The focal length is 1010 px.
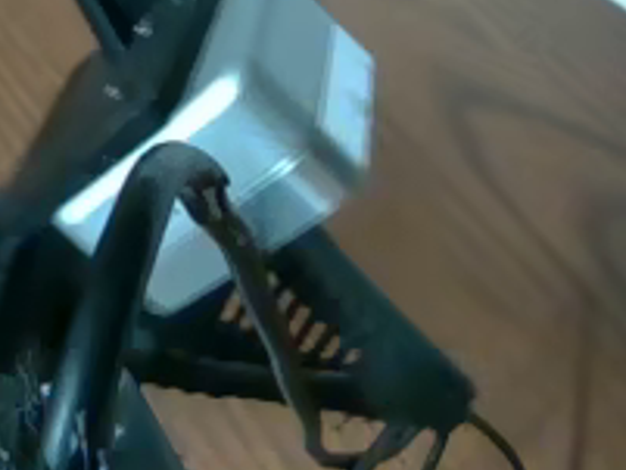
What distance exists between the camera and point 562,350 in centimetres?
54.0

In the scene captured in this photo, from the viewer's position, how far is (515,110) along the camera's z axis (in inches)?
23.22

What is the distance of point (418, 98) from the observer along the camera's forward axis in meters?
0.592

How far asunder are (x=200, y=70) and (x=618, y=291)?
43.6 centimetres

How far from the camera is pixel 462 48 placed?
1.984ft

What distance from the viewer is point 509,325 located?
544mm

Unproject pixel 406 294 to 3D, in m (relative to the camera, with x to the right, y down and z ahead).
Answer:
(0.043, 0.028, 0.549)

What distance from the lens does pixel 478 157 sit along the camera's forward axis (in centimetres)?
57.9

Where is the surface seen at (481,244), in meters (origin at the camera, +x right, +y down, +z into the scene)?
(0.081, 0.003, 0.559)

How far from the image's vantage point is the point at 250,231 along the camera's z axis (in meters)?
0.158

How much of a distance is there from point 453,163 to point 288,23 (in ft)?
1.403

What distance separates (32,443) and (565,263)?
19.62 inches

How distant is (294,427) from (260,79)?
1.298ft

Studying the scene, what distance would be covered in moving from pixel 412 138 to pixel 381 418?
34.6 cm

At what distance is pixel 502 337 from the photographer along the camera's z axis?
0.541 metres

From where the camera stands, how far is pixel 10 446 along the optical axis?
0.078m

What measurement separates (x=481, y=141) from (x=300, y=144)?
447 millimetres

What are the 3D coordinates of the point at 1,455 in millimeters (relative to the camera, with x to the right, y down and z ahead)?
(-24, 17, 77)
